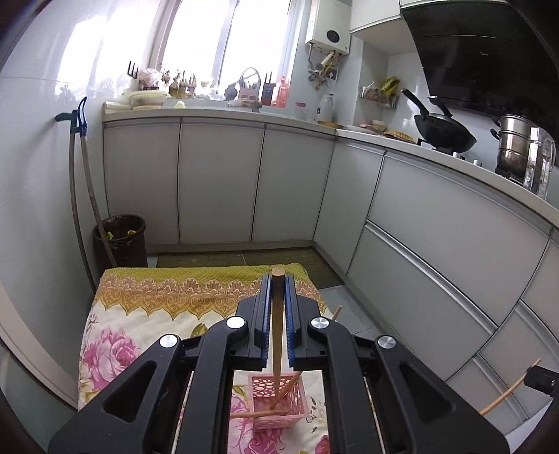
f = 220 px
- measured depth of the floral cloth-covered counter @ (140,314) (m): 0.384
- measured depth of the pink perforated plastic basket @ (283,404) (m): 0.273
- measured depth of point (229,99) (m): 1.297
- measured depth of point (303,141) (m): 1.050
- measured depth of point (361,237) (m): 0.955
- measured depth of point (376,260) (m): 0.860
